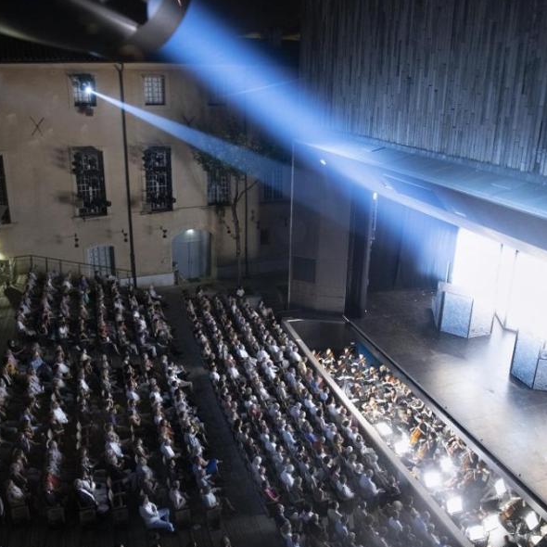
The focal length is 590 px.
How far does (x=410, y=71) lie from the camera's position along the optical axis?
1626cm

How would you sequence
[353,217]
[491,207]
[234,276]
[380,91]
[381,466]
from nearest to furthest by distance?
[491,207]
[381,466]
[380,91]
[353,217]
[234,276]

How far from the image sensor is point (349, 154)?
17.8 metres

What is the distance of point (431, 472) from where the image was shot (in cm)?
1400

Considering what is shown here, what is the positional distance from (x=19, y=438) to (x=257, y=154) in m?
15.6

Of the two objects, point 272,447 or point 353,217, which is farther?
point 353,217

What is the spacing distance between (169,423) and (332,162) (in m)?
10.2

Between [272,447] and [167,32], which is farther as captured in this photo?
[272,447]

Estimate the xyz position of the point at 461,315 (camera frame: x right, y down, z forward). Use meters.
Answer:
(6.43, 1.45, 20.08)

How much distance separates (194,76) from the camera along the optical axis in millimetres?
24594

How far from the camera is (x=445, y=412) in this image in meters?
16.0

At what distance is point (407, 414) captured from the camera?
54.4 ft

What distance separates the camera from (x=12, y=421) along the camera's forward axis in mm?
14328

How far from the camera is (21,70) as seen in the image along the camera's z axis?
70.4 feet

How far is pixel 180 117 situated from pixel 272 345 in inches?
444

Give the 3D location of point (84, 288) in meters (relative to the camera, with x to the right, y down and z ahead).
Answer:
(-7.01, 0.57, 21.73)

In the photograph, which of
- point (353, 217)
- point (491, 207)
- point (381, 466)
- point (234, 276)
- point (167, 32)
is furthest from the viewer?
point (234, 276)

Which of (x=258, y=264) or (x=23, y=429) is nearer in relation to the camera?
(x=23, y=429)

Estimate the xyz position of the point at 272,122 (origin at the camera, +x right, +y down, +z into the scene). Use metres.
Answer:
(-0.06, -6.53, 25.40)

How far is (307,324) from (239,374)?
5.84 meters

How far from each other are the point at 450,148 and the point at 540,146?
3034 millimetres

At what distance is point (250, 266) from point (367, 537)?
17670 mm

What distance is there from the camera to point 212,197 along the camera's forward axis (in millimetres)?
26784
